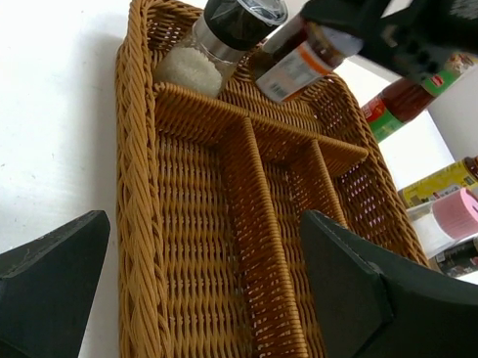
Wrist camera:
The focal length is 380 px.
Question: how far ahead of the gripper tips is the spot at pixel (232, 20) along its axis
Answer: 0.19 m

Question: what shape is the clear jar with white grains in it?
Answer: a cylinder

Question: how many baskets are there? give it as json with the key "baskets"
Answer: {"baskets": 1}

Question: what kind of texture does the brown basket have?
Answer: woven, like wicker

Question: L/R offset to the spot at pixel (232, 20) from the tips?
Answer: right by 0.02 m

